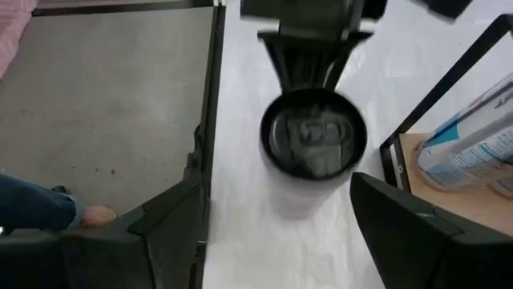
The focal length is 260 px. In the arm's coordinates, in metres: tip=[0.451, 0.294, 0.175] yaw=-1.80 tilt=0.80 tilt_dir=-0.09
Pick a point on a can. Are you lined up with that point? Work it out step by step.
Can: pixel (466, 151)
Where the gripper would land if it went straight down: (289, 232)
Gap right in the picture ≈ 0.121 m
Gap up in the picture ≈ 0.039 m
Picture right, in the arm's axes = (cos(yaw), sin(yaw)) = (cos(-1.80), sin(-1.80)) = (-0.227, -0.974)
Picture up, in the arm's axes = (-sin(yaw), cos(yaw)) = (0.974, -0.227)
Move = gap right × picture right + gap up × picture up = 0.121 × (-0.227, -0.974) + 0.039 × (0.974, -0.227) = (0.011, -0.127) m
Goal = tip + move = (0.451, 0.294) + (0.011, -0.127) = (0.462, 0.167) m
Distance to move = √(0.011² + (-0.127)²) = 0.127 m
Lined up (within 0.02 m)? 0.127 ≥ 0.02, so no
